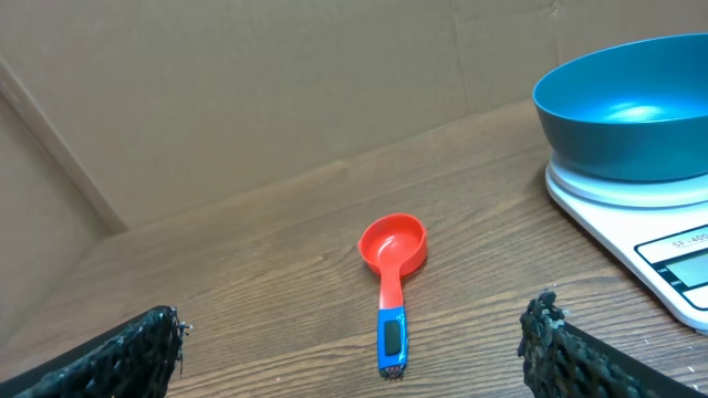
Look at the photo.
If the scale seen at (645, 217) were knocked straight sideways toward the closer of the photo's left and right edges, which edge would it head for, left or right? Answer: Right.
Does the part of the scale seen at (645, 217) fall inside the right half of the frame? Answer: Yes.
